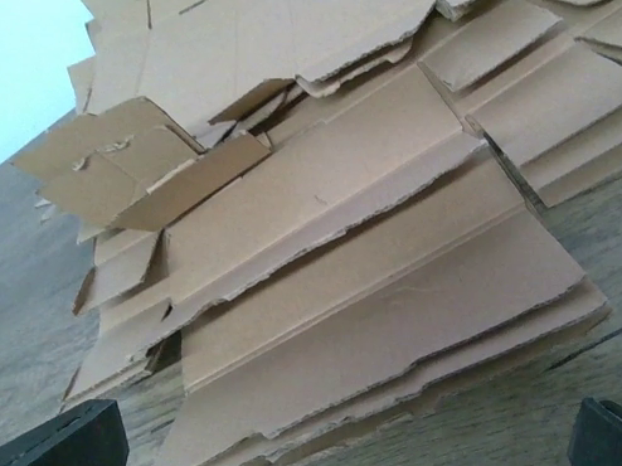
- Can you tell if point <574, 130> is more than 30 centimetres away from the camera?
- nope
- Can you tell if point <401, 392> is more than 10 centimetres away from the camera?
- yep
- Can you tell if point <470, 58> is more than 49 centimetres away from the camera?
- nope
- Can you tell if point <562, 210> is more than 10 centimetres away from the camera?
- yep
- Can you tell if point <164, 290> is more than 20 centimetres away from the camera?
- yep
